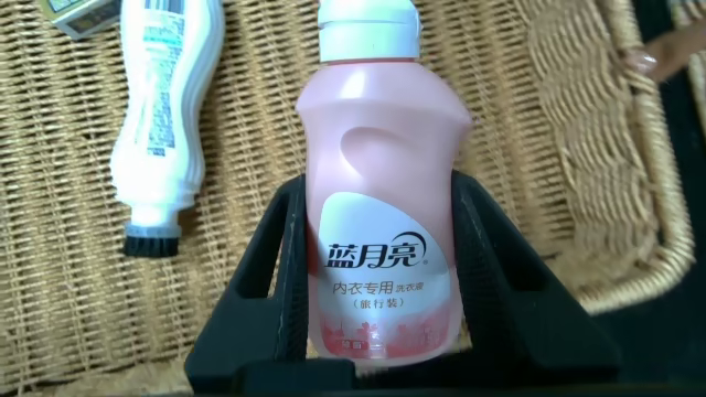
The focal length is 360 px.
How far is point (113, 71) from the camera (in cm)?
21.1
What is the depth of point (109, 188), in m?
0.210
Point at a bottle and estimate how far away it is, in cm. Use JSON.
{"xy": [386, 117], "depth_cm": 9.1}
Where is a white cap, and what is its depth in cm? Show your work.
Position in the image: (371, 28)
Opposite edges: (320, 30), (419, 30)
Size in pixels = 419 - 320 = 99 px
Actual size ≈ 2.7 cm
Distance from the camera = focal length · actual size / size in pixels = 360 · 2.7 / 99 = 9.8 cm
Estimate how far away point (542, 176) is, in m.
0.215
